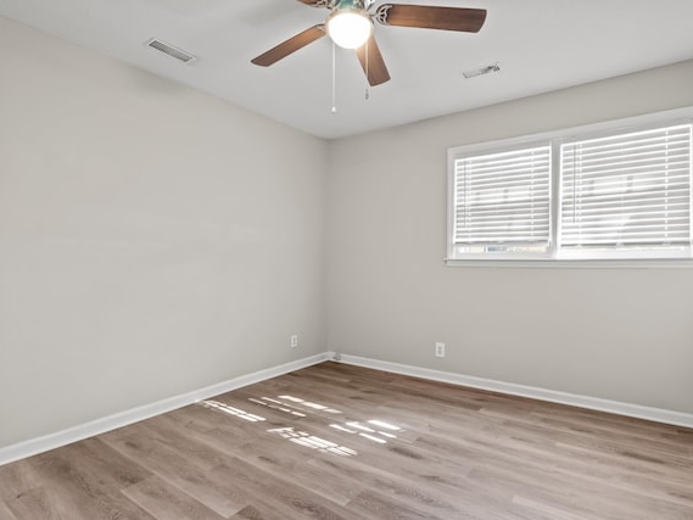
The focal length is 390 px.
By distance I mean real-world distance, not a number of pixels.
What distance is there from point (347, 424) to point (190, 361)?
1430 mm

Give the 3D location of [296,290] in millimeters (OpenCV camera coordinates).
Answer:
(-547, 335, 4354)

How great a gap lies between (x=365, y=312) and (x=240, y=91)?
2.53 meters

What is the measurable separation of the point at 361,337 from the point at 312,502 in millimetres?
2560

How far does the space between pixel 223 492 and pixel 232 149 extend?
9.09ft

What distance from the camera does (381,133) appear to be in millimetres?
4283

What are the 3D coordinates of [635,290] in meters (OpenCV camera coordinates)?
(2.17, 0.23, 2.92)

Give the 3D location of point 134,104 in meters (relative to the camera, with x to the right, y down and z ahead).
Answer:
(-1.57, -1.16, 2.95)

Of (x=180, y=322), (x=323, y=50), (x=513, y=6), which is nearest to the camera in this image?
(x=513, y=6)

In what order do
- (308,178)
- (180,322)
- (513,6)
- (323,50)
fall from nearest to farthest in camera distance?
(513,6)
(323,50)
(180,322)
(308,178)

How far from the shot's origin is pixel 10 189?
238cm

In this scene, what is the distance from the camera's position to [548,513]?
1830mm

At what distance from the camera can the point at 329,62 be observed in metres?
2.85

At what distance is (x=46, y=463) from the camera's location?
2317 mm

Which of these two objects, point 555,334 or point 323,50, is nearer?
point 323,50

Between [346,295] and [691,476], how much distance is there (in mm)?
3189

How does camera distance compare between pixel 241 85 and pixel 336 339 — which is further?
pixel 336 339

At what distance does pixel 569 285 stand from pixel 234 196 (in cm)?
301

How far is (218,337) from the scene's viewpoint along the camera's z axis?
3535mm

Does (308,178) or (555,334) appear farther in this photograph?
(308,178)

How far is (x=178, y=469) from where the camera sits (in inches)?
88.0

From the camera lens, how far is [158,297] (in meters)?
3.10

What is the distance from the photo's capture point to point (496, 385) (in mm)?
3549
